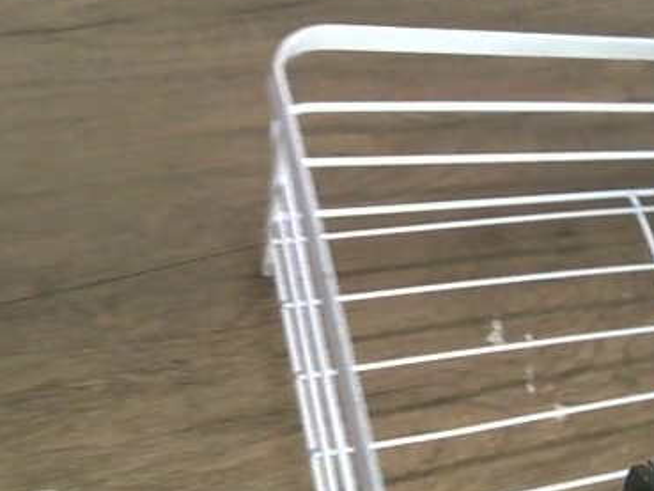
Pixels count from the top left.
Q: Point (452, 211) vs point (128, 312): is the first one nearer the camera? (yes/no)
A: No
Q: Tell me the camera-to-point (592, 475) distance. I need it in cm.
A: 31 cm
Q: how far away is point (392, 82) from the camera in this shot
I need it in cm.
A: 38 cm
